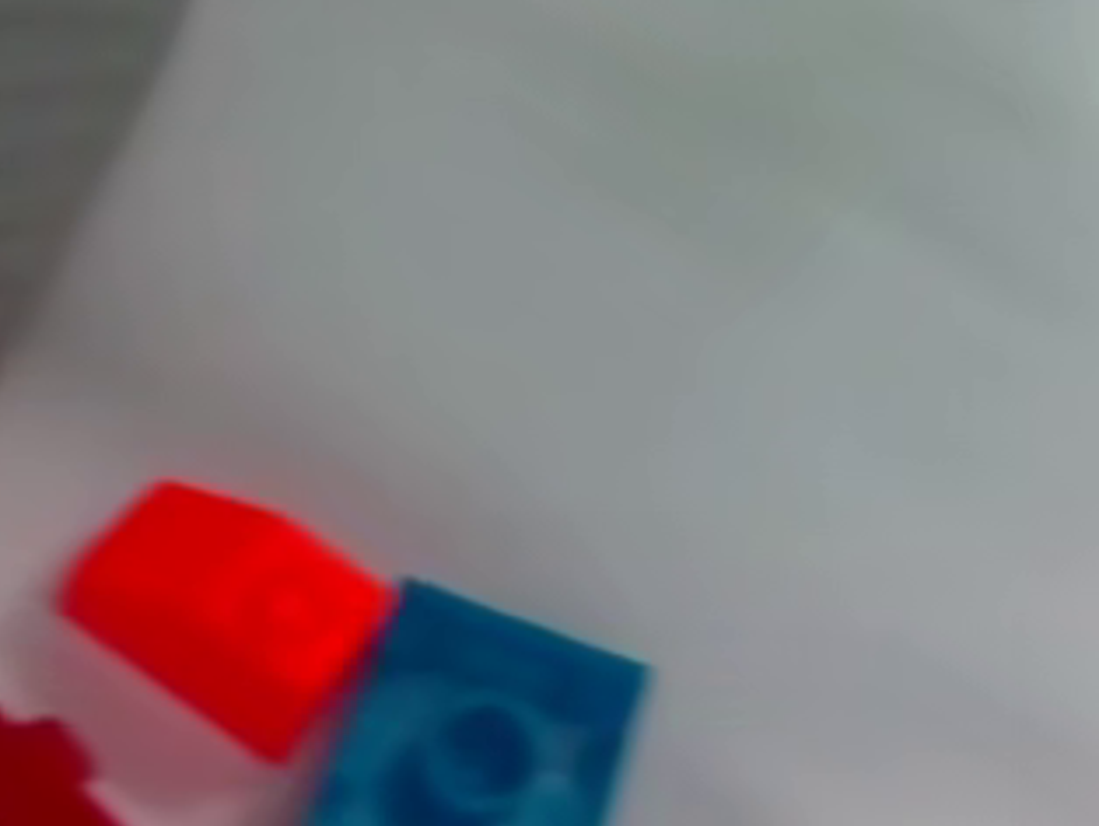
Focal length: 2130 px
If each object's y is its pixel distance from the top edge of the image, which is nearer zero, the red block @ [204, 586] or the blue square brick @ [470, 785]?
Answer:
The red block.
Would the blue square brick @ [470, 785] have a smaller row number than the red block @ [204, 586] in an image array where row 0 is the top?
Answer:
No.
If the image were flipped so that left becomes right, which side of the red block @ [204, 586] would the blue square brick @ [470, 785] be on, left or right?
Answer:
Left.
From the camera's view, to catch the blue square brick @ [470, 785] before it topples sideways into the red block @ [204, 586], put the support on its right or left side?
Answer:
Left.
